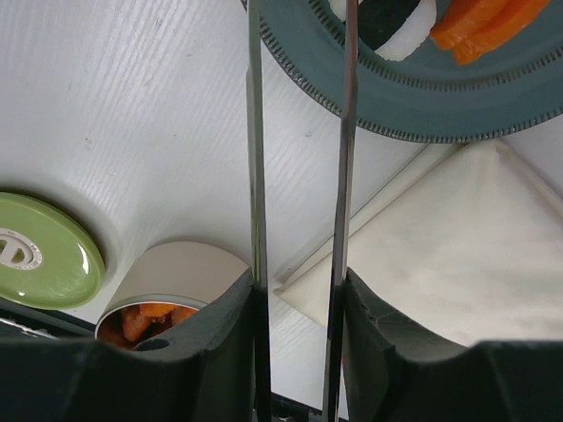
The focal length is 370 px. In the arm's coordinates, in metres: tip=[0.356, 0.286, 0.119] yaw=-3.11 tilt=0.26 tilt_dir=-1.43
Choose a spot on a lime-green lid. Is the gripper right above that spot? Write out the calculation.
Lime-green lid: at (51, 263)
Where the gripper would land: (305, 156)
Offset right in the image ≈ -0.198 m
Offset up in the image ≈ -0.090 m
Image right, in the arm's axes = (cos(yaw), sin(yaw)) = (cos(-3.11), sin(-3.11)) = (-1.000, -0.032)
Image up, in the arm's axes = (-sin(yaw), cos(yaw)) = (0.032, -1.000)
Move = offset right * image right + offset up * image up = -0.198 * (-1.000, -0.032) + (-0.090) * (0.032, -1.000) = (0.195, 0.096) m
Target = tip + move = (0.356, 0.286) + (0.195, 0.096) = (0.551, 0.382) m
Length of the move = sqrt(0.195^2 + 0.096^2) = 0.217 m
Lined up (within 0.02 m)? 0.217 >= 0.02, so no
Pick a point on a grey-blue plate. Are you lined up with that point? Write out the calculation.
Grey-blue plate: at (423, 99)
Where the gripper would land: (305, 156)
Offset right in the image ≈ 0.063 m
Offset up in the image ≈ 0.041 m
Image right, in the arm's axes = (cos(yaw), sin(yaw)) = (cos(-3.11), sin(-3.11)) = (-1.000, -0.032)
Image up, in the arm's axes = (-sin(yaw), cos(yaw)) = (0.032, -1.000)
Move = offset right * image right + offset up * image up = 0.063 * (-1.000, -0.032) + 0.041 * (0.032, -1.000) = (-0.062, -0.043) m
Target = tip + move = (0.356, 0.286) + (-0.062, -0.043) = (0.294, 0.243) m
Length of the move = sqrt((-0.062)^2 + (-0.043)^2) = 0.075 m
Lined up (within 0.02 m)? 0.075 >= 0.02, so no
